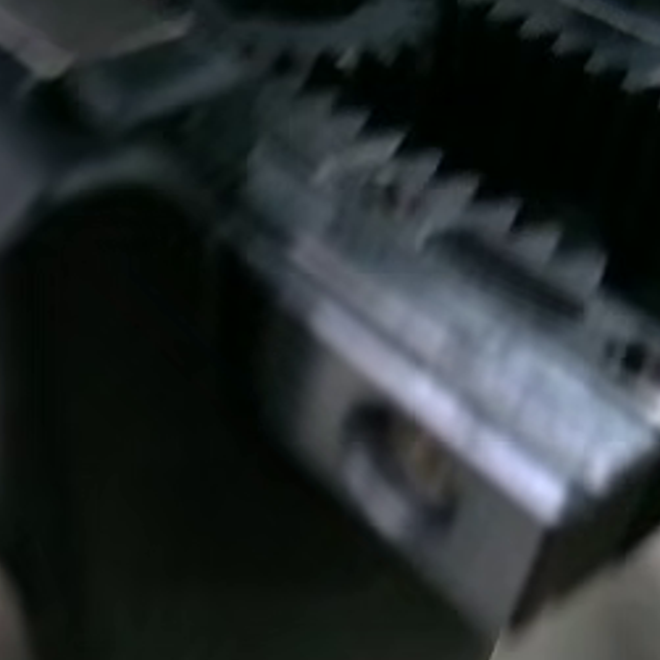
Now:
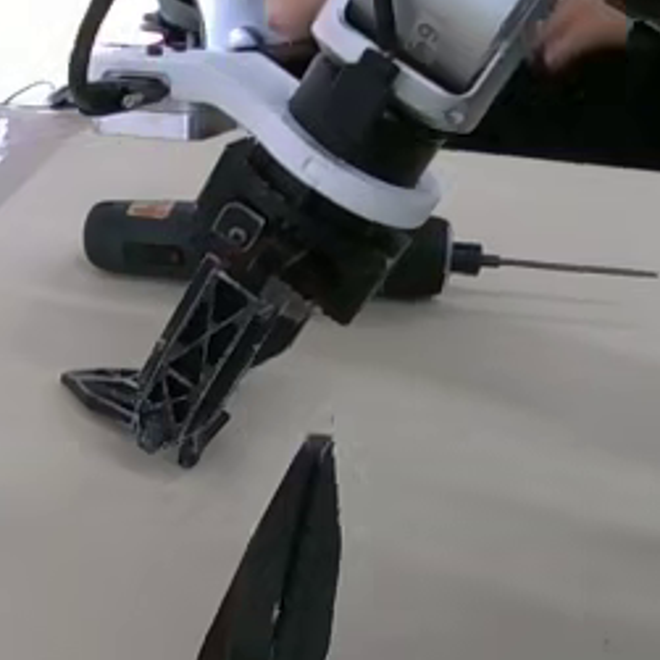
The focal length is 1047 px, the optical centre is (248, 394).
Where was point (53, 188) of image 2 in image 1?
out of view
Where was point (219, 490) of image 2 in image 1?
out of view
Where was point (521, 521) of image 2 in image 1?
out of view
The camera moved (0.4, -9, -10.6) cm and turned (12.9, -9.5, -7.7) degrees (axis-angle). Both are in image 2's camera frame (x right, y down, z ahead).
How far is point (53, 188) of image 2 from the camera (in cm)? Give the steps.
Match in image 1: out of view, so can't triangulate
Estimated depth: about 59.9 cm
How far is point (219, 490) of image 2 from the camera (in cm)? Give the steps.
Match in image 1: out of view, so can't triangulate
Estimated depth: about 35.5 cm
